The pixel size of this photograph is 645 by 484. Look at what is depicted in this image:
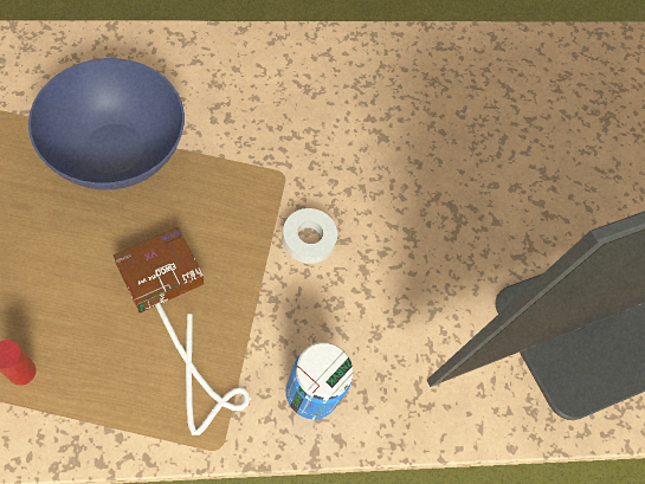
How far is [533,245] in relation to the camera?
89.9 centimetres

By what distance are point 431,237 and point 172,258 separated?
1.076ft

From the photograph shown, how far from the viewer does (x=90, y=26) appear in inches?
37.68

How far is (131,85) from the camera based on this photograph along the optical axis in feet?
2.876

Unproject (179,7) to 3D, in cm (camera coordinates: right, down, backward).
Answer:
(-45.9, -75.1, -216.7)

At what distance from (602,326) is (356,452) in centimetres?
33.9

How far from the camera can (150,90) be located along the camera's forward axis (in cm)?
87.3

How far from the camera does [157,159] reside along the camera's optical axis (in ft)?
2.810

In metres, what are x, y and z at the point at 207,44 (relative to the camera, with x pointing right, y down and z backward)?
(-0.165, -0.283, -0.971)

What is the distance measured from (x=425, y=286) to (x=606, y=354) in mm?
221

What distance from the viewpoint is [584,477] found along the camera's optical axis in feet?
5.555

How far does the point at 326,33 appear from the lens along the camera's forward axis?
3.311 feet

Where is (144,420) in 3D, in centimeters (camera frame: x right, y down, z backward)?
(-19.4, 19.5, -73.0)

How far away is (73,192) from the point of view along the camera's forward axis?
0.838 m

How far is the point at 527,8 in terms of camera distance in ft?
7.749
